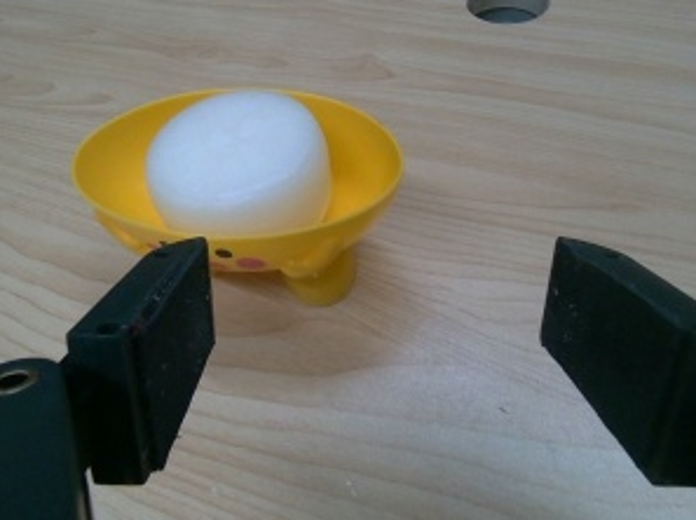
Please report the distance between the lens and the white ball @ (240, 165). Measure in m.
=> 0.170 m
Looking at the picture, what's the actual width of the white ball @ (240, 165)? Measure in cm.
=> 6.3 cm
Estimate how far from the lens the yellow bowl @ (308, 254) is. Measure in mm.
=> 169 mm
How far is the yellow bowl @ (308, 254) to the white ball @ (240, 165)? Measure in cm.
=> 3.7 cm
